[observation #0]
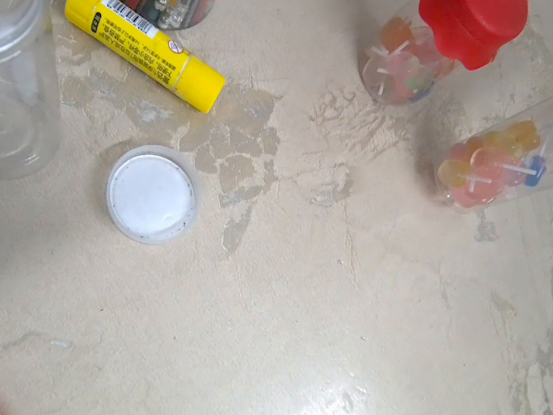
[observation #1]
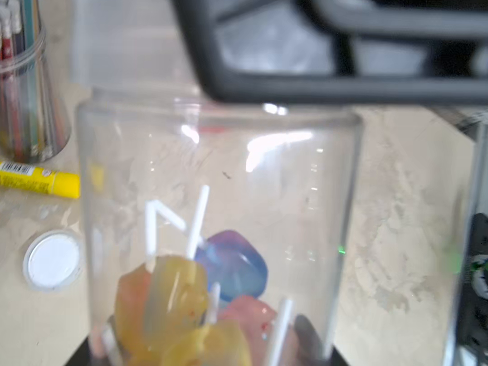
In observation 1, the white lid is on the left.
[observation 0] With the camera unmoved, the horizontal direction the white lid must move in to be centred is right.
